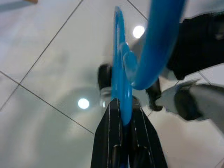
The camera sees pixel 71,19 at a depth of 57.8 cm.
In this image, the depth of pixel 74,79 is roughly 61.4 cm.
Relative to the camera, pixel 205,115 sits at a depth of 30.5 cm.
